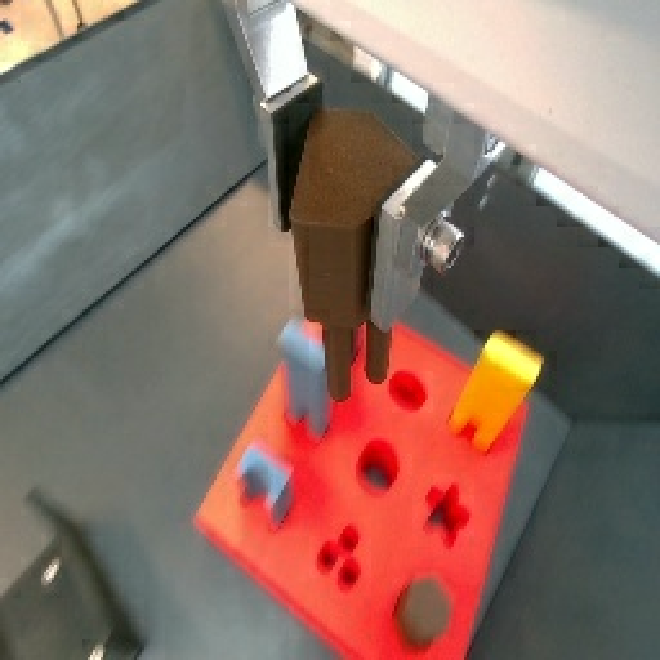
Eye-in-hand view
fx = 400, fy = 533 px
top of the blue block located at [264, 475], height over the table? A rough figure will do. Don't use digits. Ten centimetres
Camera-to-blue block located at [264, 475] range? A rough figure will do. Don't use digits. Thirty-three centimetres
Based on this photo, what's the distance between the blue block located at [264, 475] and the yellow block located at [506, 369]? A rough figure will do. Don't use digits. Twenty centimetres
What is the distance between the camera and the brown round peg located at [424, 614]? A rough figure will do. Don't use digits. Twenty-seven centimetres
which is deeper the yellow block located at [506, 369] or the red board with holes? The red board with holes
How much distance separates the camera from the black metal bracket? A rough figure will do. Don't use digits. Thirty-six centimetres
